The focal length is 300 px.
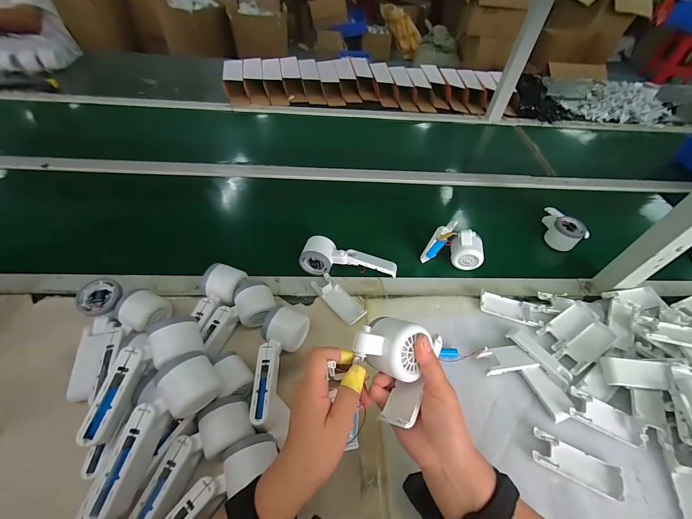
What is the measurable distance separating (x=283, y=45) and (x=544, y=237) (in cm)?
218.6

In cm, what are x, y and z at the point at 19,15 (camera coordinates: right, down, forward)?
(-114.4, -85.2, 104.7)

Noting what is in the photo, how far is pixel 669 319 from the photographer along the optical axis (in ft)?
1.576

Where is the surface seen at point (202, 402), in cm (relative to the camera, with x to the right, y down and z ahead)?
(-16.9, 16.9, 35.3)

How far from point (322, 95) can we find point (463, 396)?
0.946 m

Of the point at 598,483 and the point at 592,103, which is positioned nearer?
the point at 598,483

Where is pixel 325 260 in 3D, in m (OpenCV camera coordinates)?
(-0.037, 0.001, 0.533)

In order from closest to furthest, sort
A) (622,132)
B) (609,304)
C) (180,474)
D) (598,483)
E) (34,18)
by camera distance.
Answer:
1. (180,474)
2. (598,483)
3. (609,304)
4. (622,132)
5. (34,18)

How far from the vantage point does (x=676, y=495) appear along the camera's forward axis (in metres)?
0.363

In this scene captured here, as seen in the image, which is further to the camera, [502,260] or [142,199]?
[142,199]

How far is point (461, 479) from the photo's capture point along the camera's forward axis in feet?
0.878

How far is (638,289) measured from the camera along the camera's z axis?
1.762ft

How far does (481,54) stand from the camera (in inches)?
89.77

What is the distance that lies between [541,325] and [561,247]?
0.739ft

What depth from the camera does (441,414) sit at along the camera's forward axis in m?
0.278

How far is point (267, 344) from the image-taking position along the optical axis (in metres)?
0.422

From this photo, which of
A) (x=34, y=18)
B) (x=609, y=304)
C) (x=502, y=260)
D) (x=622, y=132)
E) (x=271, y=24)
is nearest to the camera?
(x=609, y=304)

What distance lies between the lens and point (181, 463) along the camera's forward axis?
33.5 cm

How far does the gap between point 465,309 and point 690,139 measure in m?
0.879

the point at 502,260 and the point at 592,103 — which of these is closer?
the point at 502,260

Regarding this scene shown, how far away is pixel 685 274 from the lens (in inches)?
25.28

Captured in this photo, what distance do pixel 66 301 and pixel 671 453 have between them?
2.885 ft

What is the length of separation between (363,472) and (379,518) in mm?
47
